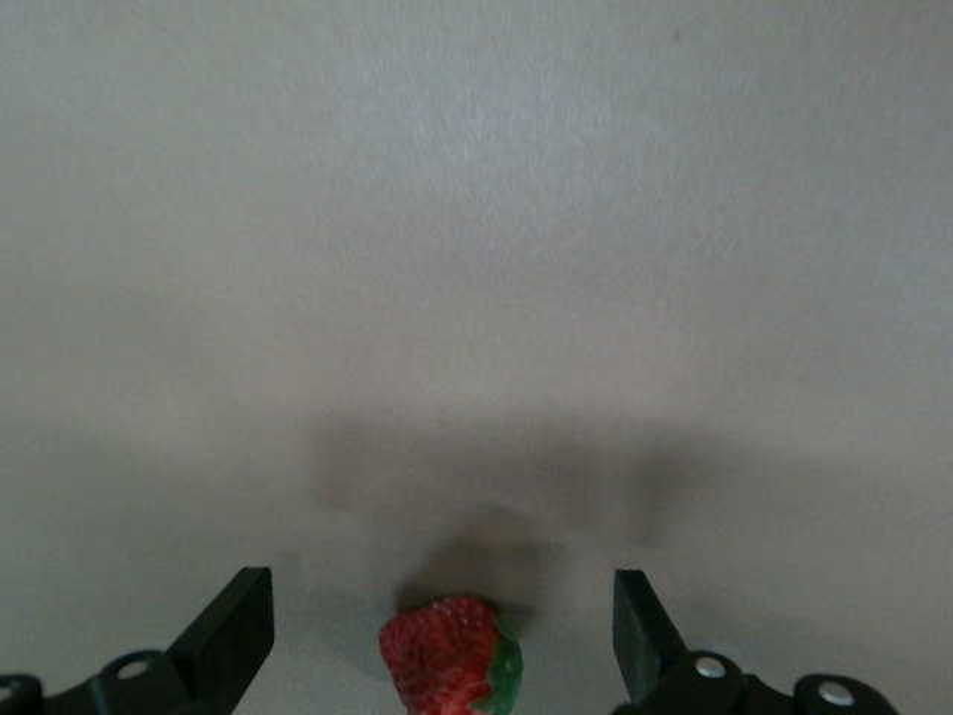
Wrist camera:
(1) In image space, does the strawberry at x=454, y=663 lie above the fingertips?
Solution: no
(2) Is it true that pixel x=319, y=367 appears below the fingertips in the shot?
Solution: no
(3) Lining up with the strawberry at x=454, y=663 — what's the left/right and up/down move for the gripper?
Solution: right by 0.2 inches / down by 0.2 inches
